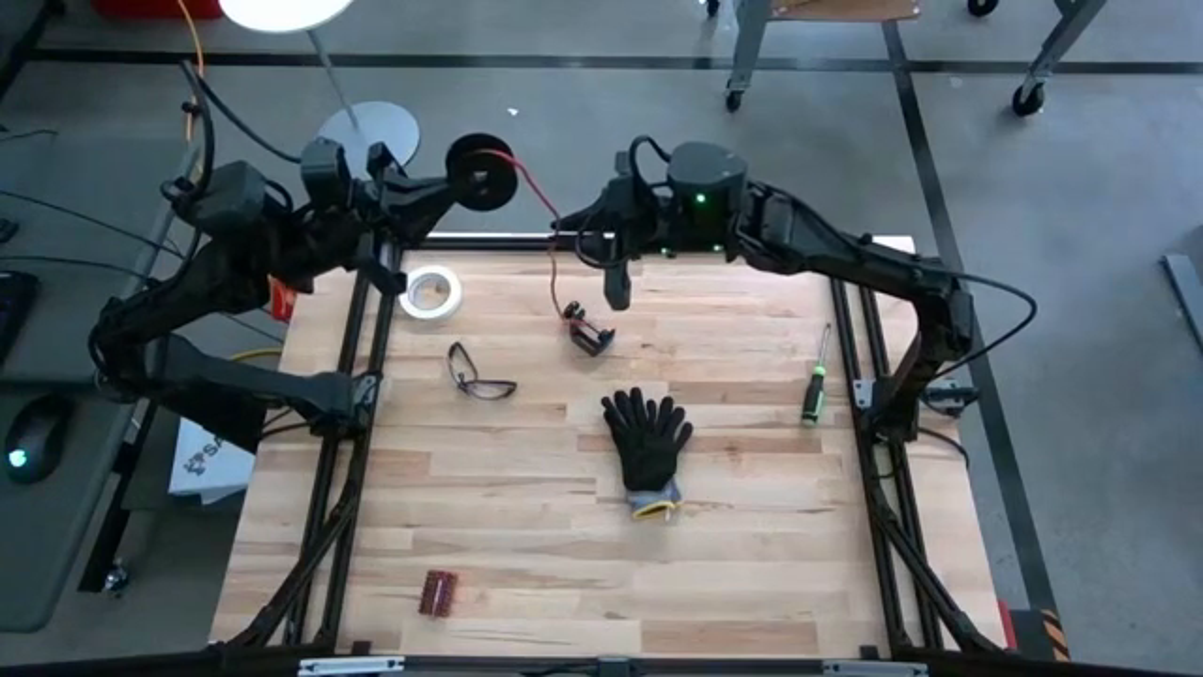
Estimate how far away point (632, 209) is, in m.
0.606
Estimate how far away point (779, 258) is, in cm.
62.3
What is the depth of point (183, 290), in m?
0.605
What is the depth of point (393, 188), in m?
0.572
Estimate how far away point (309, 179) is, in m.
0.515
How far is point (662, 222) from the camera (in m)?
0.652
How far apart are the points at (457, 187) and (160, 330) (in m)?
0.373
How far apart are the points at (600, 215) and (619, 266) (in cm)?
8.1
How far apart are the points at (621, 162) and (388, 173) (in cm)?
25.7
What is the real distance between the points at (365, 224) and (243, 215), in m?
0.098
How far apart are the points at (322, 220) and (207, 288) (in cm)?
13.8
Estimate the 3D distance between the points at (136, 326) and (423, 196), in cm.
35.4
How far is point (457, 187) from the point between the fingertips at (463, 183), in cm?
0.8
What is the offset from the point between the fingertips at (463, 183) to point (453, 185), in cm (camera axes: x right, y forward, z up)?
-0.7, -0.7, -0.4
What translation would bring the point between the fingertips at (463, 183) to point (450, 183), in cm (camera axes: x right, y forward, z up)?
-1.1, -0.6, -0.1
